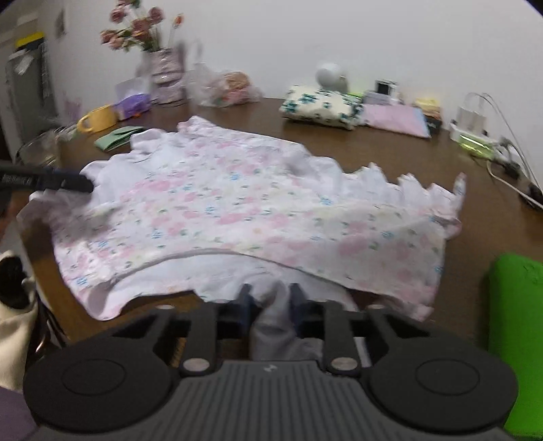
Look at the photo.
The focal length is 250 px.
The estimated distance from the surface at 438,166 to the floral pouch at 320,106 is 10.5 inches.
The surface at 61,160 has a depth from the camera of 20.3 inches.
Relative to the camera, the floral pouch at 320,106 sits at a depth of 18.7 inches.
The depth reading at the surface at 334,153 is 16.4 inches.
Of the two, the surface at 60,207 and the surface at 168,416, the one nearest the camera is the surface at 168,416.
